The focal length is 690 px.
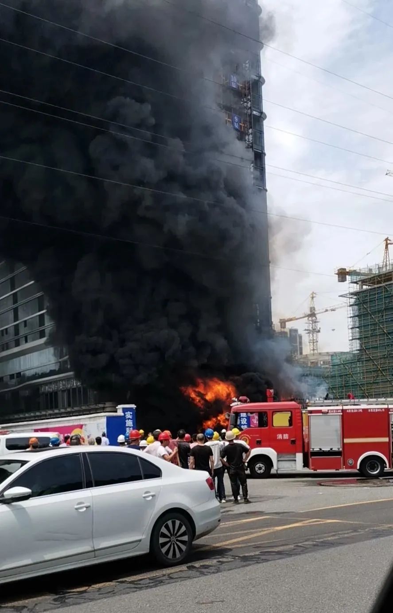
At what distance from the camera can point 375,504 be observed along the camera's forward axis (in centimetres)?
1249

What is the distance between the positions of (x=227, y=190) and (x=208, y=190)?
7.56ft

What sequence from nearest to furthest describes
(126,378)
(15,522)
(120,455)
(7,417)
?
(15,522), (120,455), (126,378), (7,417)

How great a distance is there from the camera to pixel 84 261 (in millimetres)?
40281

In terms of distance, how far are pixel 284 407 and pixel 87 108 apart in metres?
25.3

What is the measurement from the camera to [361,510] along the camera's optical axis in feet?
38.0

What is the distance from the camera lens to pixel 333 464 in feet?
66.1

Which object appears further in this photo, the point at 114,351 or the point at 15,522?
the point at 114,351

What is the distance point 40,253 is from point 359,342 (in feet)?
86.4

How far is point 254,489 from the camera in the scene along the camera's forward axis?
17.0 metres

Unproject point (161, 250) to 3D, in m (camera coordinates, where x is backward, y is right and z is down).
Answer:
(-40.09, -2.04, -3.21)

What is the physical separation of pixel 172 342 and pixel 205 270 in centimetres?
510

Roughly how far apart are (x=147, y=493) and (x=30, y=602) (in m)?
1.61

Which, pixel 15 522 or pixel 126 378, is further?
pixel 126 378

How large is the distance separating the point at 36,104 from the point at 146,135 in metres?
6.66

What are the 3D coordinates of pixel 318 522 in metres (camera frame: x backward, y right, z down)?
(-10.23, 1.80, 3.19)

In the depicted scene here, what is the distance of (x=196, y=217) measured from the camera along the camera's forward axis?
3919cm

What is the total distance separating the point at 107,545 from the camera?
6.90 m

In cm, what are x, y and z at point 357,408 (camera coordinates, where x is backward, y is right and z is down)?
(-2052, 475, 300)

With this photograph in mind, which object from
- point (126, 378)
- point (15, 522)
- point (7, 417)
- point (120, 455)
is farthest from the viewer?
point (7, 417)

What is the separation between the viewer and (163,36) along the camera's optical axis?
132 ft

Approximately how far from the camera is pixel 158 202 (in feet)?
127

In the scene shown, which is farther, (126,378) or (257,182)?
(257,182)
